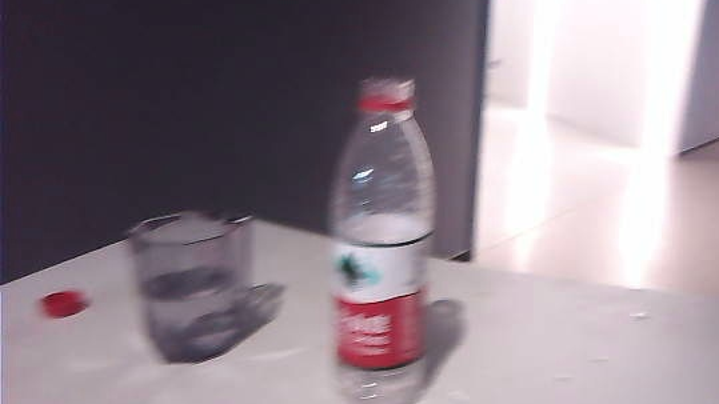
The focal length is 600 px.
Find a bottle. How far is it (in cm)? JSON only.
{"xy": [380, 224], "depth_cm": 38.1}
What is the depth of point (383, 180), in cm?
37.7
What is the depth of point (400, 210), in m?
0.381
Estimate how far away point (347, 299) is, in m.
0.398
